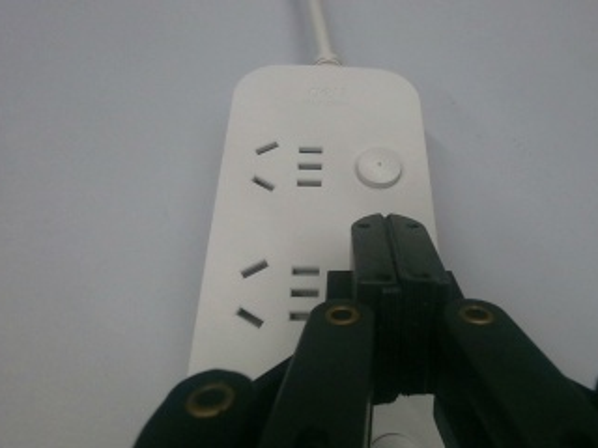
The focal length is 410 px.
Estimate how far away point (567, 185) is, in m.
0.172
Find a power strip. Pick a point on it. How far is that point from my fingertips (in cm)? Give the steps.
Where the fingertips would meet: at (373, 247), depth ≈ 11.2 cm
Power strip: at (314, 215), depth ≈ 12.3 cm
Ahead = object depth - fingertip depth = 12.3 - 11.2 = 1.1 cm
Right of the fingertips ≈ -1.7 cm
Down from the fingertips ≈ -0.9 cm
Distance = √(ahead² + right² + down²) = √(1.1² + (-1.7)² + (-0.9)²) = 2.2 cm
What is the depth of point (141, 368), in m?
0.129
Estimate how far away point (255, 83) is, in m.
0.147
